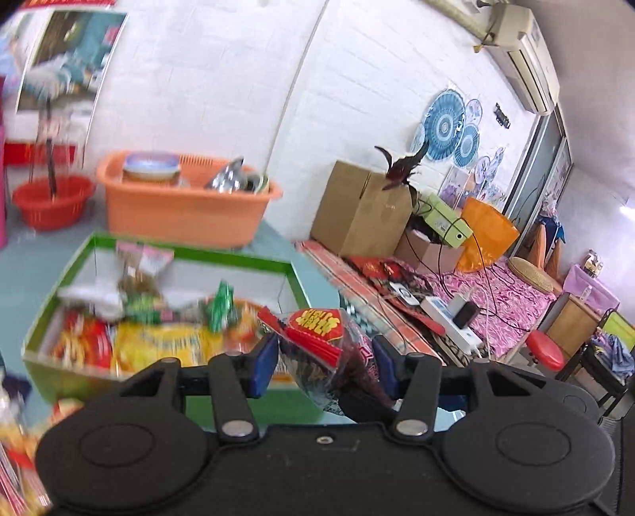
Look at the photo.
checking depth order, the green box near <293, 278> or the spot at <322, 205> nearer the camera?

green box near <293, 278>

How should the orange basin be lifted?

By its rim, with both hands, kept level

What is the direct line distance between the green box near <293, 278> and the spot at <208, 158>, in m? Just the number.

0.398

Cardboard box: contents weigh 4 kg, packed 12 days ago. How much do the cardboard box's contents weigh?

The cardboard box's contents weigh 4 kg.

Give the depth of the spot at <261, 358> relative to the camera. In m, please. Just the number.

0.106

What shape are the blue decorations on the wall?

They are round, like plates.

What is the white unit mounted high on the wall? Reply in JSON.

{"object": "air conditioner"}

